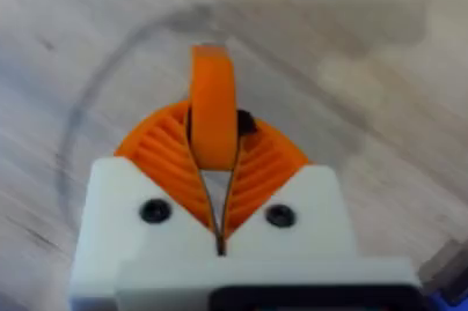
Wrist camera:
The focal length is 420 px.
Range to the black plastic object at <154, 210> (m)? 0.109 m.
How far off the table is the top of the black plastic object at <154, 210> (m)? 0.186 m.
